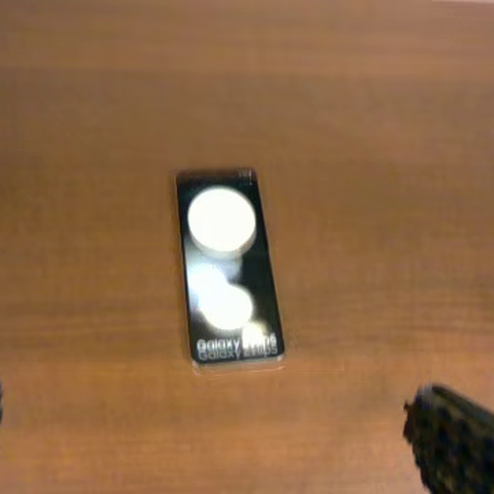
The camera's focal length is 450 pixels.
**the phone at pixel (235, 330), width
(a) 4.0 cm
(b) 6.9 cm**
(b)

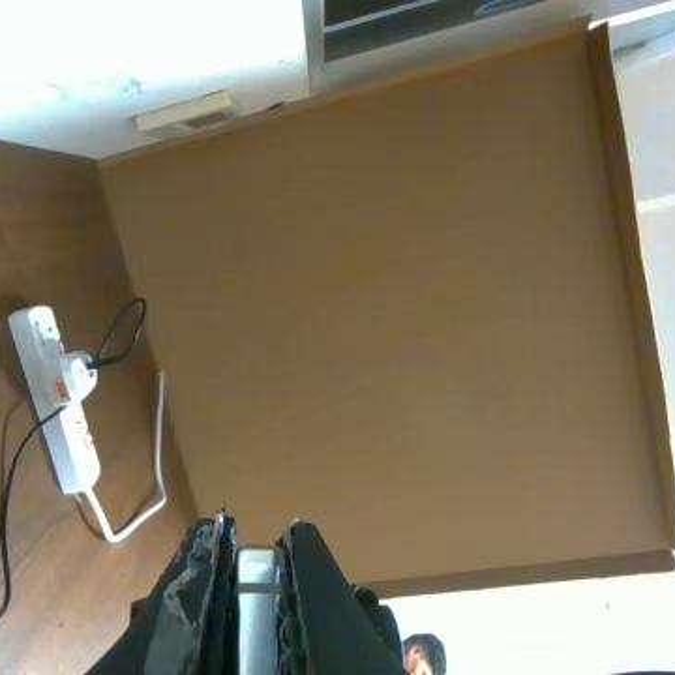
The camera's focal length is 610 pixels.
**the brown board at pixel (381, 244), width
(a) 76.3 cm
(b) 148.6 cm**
(a)

